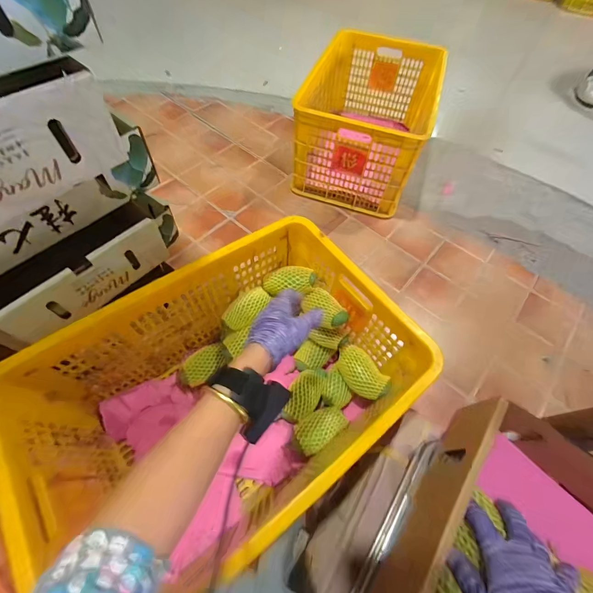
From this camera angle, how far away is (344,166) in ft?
3.107

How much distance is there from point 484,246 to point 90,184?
1179 millimetres

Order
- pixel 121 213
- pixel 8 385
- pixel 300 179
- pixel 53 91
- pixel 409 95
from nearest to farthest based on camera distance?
1. pixel 53 91
2. pixel 8 385
3. pixel 121 213
4. pixel 300 179
5. pixel 409 95

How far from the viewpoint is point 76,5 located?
34.4 cm

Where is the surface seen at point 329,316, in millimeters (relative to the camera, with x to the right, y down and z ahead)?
(72, 42, 627)

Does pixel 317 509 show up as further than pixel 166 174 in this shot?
No

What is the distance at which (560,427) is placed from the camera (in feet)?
1.397

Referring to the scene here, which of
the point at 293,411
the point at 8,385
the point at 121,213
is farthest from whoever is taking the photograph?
the point at 293,411

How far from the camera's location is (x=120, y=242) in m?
0.518

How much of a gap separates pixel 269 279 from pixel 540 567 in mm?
582

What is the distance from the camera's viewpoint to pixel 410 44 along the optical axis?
111.1cm

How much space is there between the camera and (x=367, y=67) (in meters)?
1.213

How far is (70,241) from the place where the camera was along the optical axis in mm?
521

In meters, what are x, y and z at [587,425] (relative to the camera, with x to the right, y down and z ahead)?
(0.392, 0.173, 0.389)

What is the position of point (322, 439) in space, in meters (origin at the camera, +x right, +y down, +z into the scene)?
(0.055, 0.302, 0.613)

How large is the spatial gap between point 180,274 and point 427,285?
779 millimetres

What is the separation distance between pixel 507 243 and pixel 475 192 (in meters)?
0.294

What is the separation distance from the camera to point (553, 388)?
0.795 meters

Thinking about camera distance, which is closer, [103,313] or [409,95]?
[103,313]

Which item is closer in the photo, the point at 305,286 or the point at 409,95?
the point at 305,286

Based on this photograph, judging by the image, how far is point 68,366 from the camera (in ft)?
1.655

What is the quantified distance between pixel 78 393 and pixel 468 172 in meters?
1.510

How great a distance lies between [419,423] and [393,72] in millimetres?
1339
